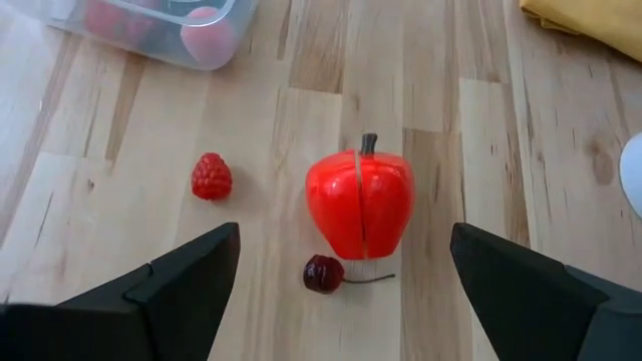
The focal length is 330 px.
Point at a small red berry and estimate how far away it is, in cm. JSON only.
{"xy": [212, 175], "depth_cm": 17.9}
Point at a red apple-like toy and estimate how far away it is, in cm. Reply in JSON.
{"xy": [358, 205], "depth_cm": 15.6}
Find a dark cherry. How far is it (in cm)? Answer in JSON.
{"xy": [323, 273], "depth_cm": 17.3}
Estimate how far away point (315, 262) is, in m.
0.18
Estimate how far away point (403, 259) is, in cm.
19.6
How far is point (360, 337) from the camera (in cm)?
18.0
